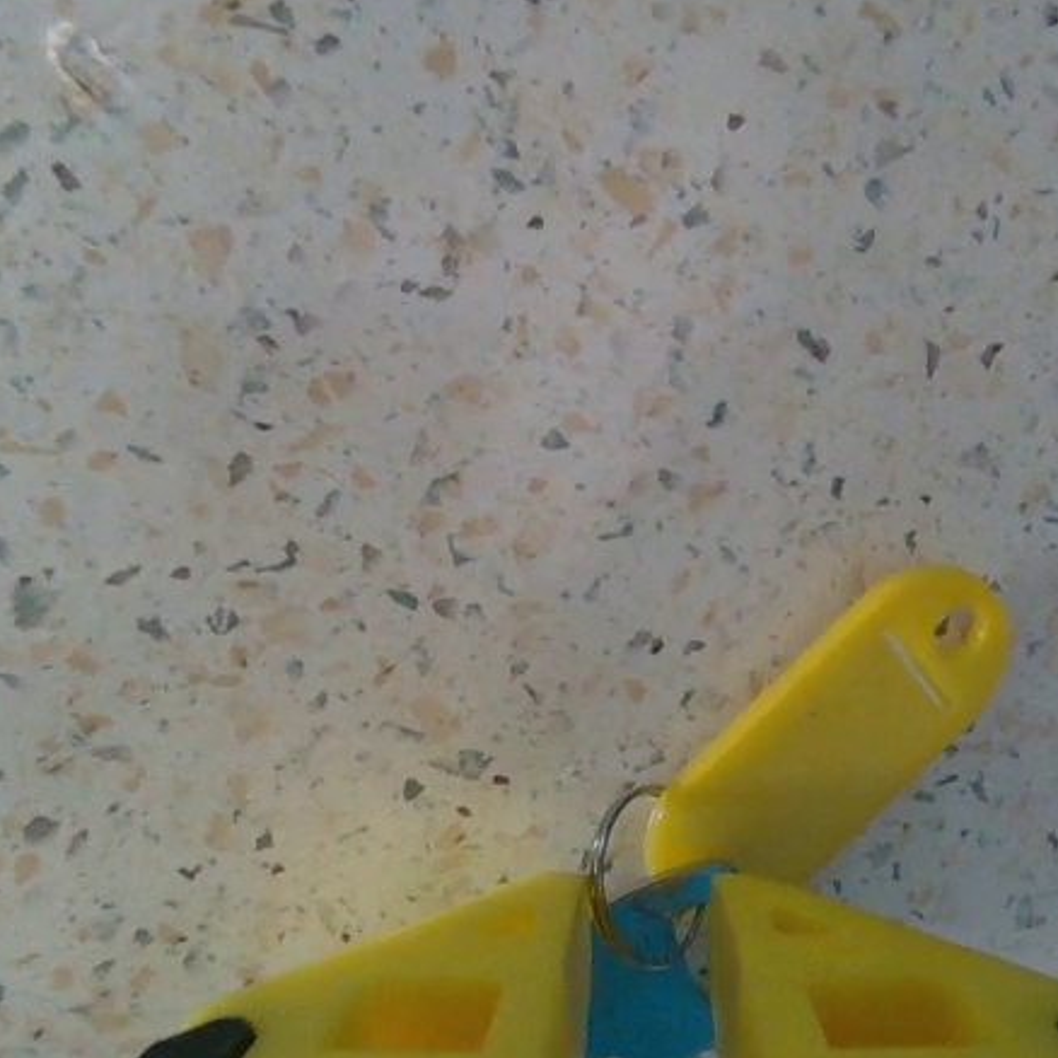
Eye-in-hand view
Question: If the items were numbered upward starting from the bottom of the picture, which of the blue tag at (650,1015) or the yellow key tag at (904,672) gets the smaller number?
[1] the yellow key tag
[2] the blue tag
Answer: [2]

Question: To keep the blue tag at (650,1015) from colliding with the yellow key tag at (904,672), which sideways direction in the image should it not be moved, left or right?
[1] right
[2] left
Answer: [1]

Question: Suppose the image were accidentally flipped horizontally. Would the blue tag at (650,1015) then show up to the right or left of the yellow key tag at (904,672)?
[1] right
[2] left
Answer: [1]

